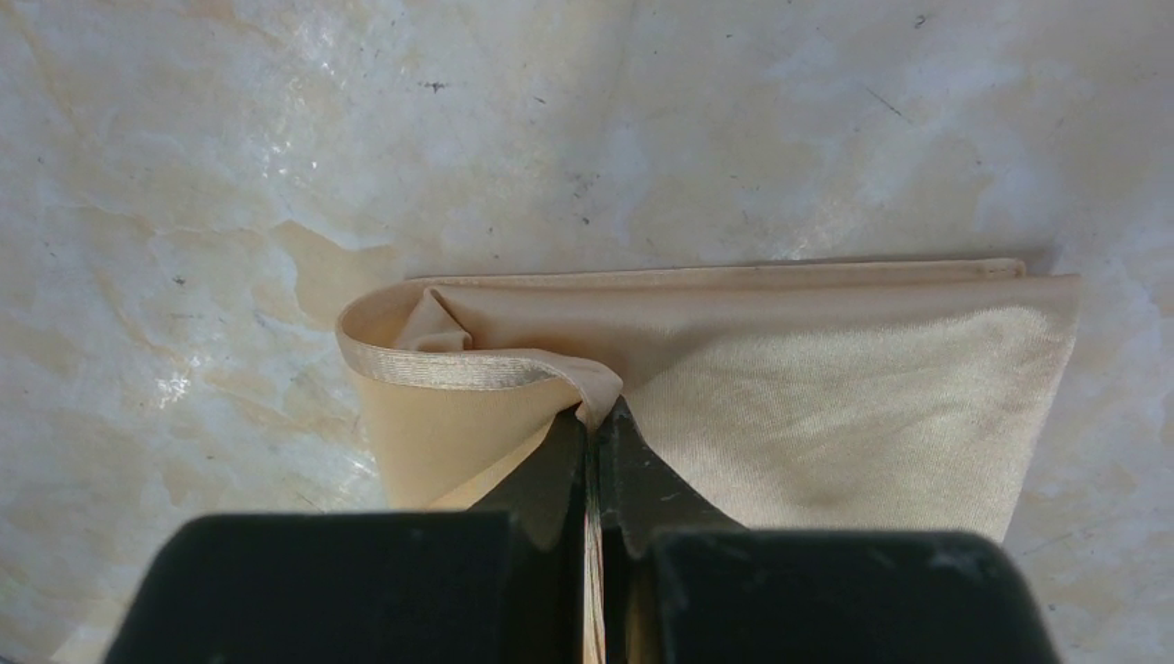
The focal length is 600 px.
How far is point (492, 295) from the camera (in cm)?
15.1
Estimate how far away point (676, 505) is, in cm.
8.2
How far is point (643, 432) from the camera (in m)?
0.167
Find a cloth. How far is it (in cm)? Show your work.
Pixel: (838, 388)
Endpoints: (347, 365), (1050, 401)
Size in pixels = √((1050 - 347)² + (401 - 365)²) = 704 px
True size ≈ 18.1 cm
Distance from the camera = focal length × true size / size in pixels = 600 × 18.1 / 704 = 15.4 cm
